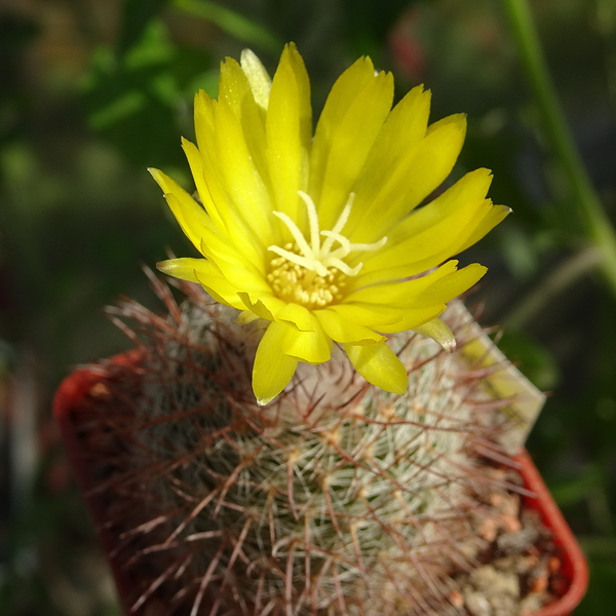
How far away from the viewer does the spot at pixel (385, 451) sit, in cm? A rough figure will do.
11 cm
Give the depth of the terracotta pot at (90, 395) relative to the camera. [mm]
136 mm
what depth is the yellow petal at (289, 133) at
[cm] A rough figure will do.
10 cm
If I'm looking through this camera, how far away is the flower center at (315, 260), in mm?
104 mm
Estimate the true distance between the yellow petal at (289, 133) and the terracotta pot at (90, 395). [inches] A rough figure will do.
2 in
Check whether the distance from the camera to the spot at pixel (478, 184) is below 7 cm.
No
